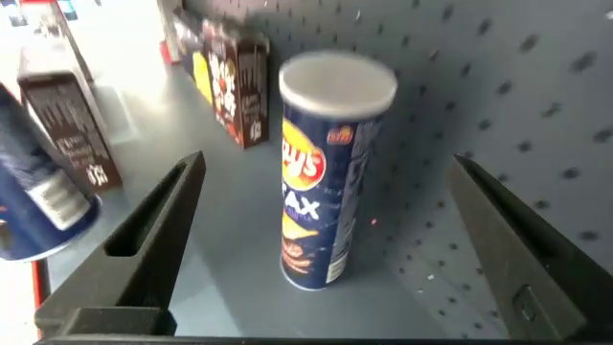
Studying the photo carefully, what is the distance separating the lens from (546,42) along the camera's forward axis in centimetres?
15.2

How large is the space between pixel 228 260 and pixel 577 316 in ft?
1.048

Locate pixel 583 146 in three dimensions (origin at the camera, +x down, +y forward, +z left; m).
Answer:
(-0.013, 0.153, -0.136)

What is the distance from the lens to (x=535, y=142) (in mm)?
169

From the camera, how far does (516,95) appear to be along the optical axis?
170 mm

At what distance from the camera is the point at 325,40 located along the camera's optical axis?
29.2 centimetres

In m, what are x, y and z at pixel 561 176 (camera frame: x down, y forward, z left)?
(0.002, 0.164, -0.135)

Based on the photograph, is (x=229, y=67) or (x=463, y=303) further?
(x=229, y=67)

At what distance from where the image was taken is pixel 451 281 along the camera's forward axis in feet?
0.825

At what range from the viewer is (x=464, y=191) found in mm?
109

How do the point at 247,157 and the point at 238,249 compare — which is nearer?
the point at 238,249

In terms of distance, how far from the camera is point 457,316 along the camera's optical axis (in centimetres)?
25.7

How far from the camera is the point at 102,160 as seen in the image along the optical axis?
0.354 metres

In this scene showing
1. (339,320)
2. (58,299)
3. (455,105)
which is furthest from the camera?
(339,320)

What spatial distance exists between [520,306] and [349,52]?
234 mm

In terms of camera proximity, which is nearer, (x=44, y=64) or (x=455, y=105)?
(x=455, y=105)

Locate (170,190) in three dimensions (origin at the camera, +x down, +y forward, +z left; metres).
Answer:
(0.006, 0.099, 0.043)

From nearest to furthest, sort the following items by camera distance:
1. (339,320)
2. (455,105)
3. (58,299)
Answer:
(58,299), (455,105), (339,320)

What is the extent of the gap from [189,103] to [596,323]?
0.550m

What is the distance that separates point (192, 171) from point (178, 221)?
0.020m

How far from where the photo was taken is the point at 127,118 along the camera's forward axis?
481mm

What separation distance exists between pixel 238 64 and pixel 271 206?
6.99 inches

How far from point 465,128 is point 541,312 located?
0.490ft
